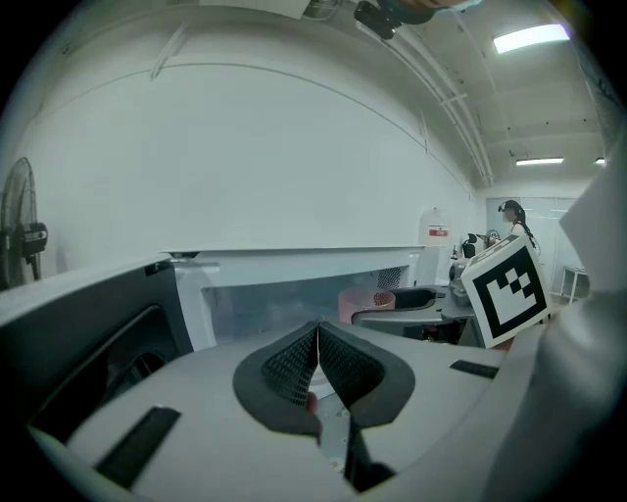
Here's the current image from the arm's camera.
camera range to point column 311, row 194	0.782 metres
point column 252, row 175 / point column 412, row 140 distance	1.648 metres
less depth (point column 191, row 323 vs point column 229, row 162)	Point column 191, row 323
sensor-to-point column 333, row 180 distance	0.832 metres
